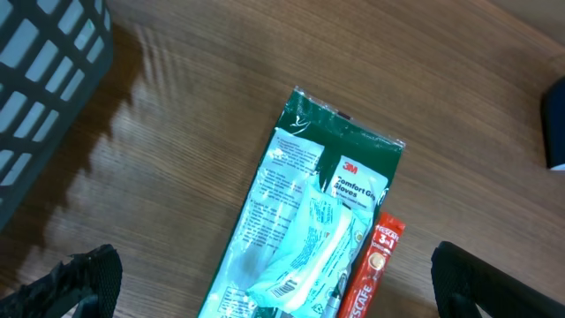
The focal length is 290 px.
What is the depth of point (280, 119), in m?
0.294
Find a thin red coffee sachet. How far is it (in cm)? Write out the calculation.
Pixel: (389, 229)
Edges: (360, 264), (383, 274)
Apparent span = √((383 - 360)² + (274 - 264)²) = 25 px
True span ≈ 2.7 cm
Distance from the camera = focal length × true span / apparent span = 290 × 2.7 / 25 = 31.3 cm
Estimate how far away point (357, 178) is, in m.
0.296
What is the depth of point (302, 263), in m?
0.244
